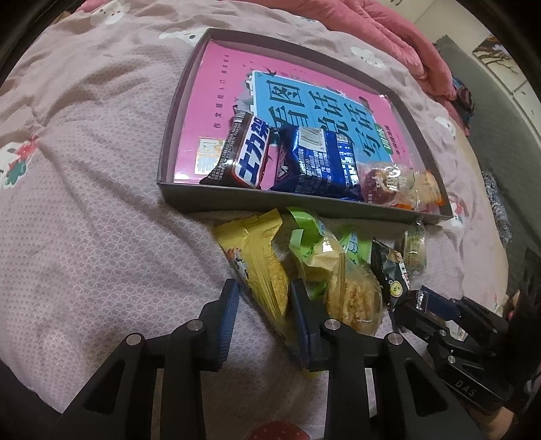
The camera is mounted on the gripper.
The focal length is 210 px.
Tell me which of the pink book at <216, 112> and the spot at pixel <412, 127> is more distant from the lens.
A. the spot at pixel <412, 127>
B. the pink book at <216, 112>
A
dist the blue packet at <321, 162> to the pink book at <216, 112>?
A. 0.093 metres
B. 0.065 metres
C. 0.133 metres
A
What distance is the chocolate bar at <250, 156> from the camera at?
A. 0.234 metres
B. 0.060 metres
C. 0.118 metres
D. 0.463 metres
C
